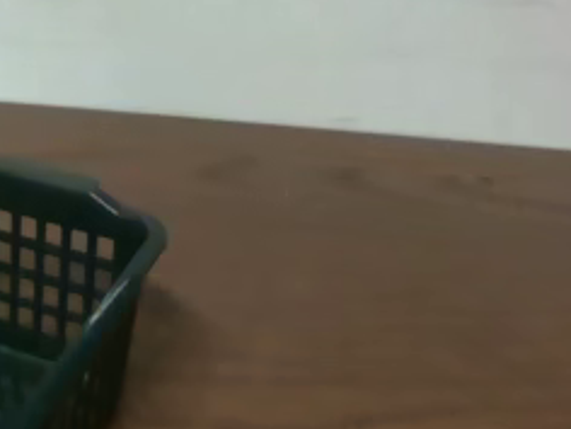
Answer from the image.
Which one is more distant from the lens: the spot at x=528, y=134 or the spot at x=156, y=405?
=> the spot at x=528, y=134
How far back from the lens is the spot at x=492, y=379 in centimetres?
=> approximately 39.7 centimetres
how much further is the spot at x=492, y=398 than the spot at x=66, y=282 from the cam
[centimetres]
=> approximately 5.8 centimetres
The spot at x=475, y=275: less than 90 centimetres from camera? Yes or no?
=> yes
